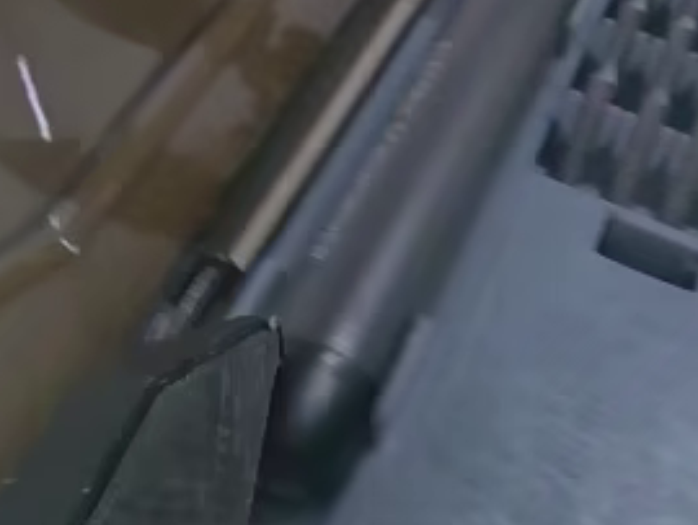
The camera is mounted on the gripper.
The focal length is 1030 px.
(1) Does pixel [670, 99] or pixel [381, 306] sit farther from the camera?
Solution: It would be pixel [670, 99].
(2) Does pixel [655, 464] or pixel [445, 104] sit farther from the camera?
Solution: It would be pixel [445, 104].
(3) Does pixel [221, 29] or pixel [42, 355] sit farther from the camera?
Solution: It would be pixel [221, 29].
